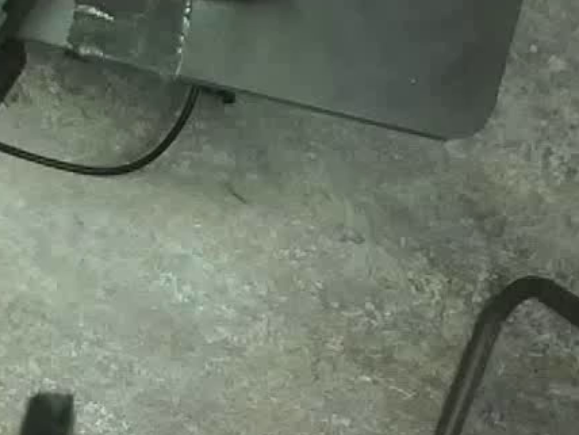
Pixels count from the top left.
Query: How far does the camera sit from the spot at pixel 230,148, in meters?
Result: 1.196 m
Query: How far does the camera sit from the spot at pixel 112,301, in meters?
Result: 1.180 m
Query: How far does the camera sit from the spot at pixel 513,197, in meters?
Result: 1.273 m
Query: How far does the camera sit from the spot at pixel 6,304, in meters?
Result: 1.154 m
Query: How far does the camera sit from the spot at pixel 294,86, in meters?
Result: 0.449 m
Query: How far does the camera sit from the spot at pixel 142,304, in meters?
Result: 1.187 m
